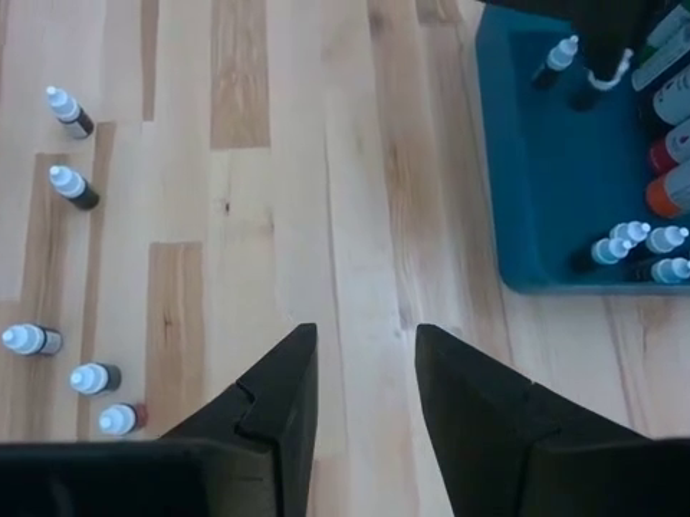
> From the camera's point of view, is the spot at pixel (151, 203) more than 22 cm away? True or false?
true
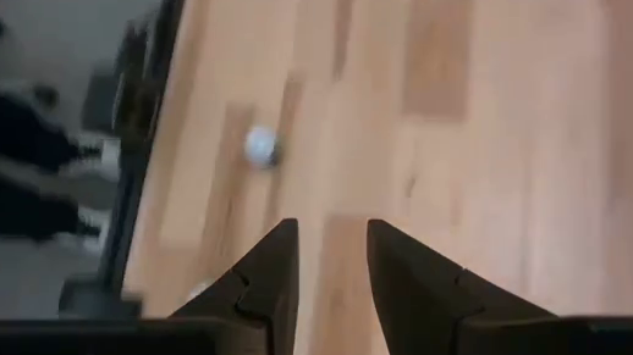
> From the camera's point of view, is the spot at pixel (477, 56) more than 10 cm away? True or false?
true
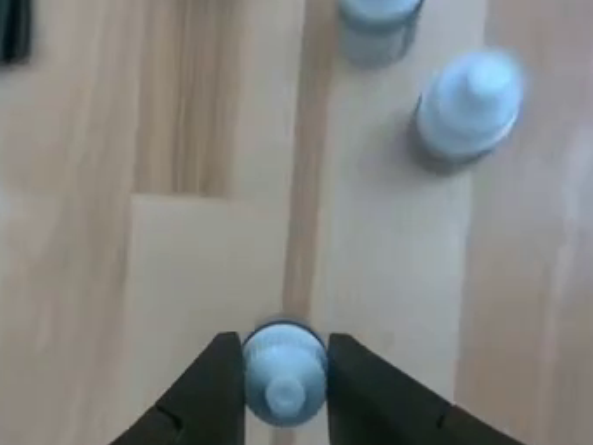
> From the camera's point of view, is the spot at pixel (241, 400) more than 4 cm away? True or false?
true
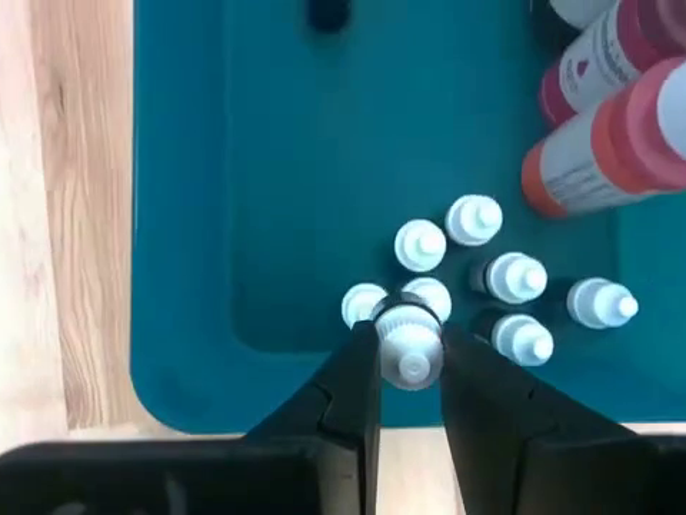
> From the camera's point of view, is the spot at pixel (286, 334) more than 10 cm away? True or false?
true
